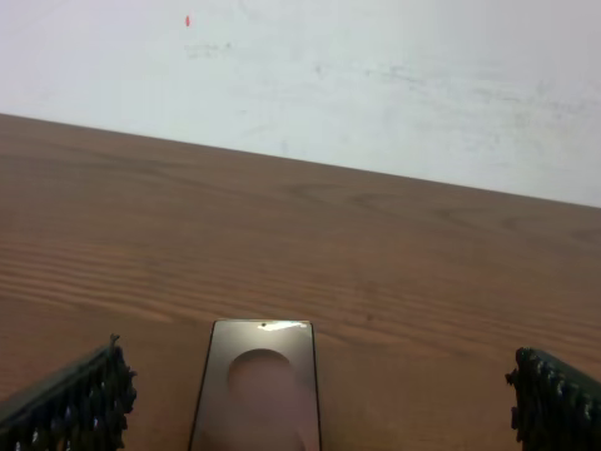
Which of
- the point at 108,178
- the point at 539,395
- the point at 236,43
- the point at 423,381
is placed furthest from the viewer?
the point at 236,43

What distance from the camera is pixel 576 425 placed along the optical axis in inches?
2.89

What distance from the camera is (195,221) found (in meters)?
0.437

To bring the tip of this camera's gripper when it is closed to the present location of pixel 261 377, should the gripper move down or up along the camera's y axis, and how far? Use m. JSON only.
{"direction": "down", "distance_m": 0.071}

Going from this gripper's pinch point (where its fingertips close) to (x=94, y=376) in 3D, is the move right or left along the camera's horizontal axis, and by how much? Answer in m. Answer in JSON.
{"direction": "left", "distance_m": 0.048}

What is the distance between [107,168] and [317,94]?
282 mm

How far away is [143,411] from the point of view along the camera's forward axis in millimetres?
254

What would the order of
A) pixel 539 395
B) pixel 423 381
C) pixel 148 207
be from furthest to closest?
pixel 148 207 > pixel 423 381 > pixel 539 395

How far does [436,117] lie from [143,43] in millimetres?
403

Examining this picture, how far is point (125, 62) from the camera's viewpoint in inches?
22.02

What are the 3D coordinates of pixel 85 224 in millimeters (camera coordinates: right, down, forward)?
(-206, -1, 408)

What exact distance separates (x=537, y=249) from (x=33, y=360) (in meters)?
0.505

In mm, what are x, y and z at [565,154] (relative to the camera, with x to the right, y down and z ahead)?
(389, -104, 565)

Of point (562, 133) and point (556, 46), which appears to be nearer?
point (556, 46)

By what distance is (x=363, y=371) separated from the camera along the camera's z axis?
296mm

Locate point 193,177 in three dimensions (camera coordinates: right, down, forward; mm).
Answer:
(-132, -60, 518)

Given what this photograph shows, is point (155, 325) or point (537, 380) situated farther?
point (155, 325)

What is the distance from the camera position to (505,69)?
515mm

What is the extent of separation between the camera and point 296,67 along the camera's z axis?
54.0 centimetres

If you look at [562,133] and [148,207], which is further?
[562,133]

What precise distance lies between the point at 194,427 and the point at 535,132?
1.840 ft

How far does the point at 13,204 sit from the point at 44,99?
24.3 centimetres

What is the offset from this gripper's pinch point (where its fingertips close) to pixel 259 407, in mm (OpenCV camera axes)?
(-32, 83, 169)

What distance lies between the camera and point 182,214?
0.444m

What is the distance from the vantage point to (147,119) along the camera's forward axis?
0.596m

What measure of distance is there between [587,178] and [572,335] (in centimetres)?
34.3

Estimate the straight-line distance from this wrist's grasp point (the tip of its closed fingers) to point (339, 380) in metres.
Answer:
0.208
